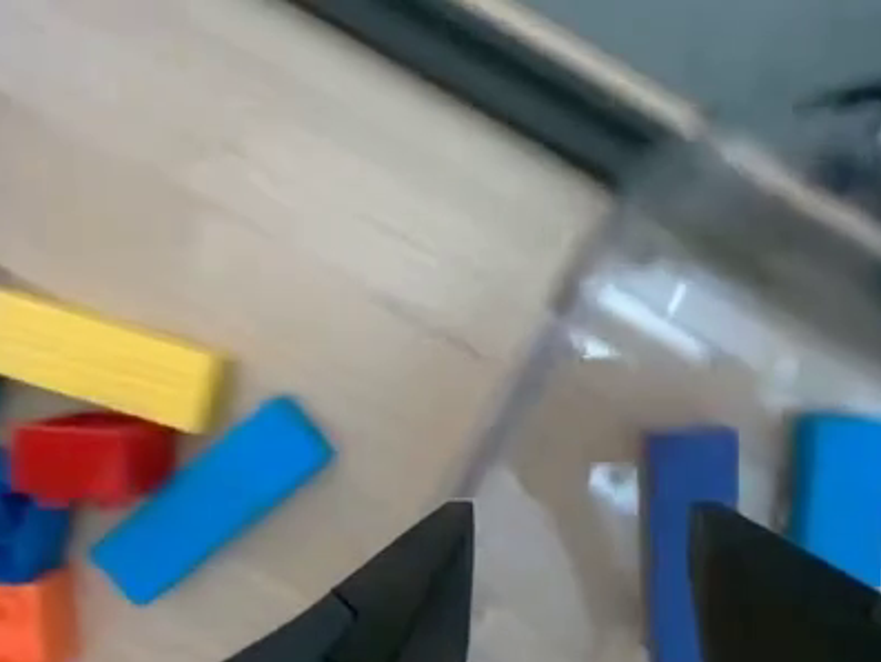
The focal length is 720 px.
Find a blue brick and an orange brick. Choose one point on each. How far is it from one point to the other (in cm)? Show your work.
Blue brick: pixel (269, 454), depth ≈ 21.3 cm
Orange brick: pixel (7, 634), depth ≈ 21.4 cm
Gap in the image plane ≈ 9.6 cm
Depth gap = 21.4 − 21.3 = 0.1 cm
Distance = √(gap in the image plane² + depth gap²) = √(9.6² + 0.1²) = 9.6 cm
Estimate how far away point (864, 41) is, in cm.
20.3
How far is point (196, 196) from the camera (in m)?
0.218
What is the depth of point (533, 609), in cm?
23.1
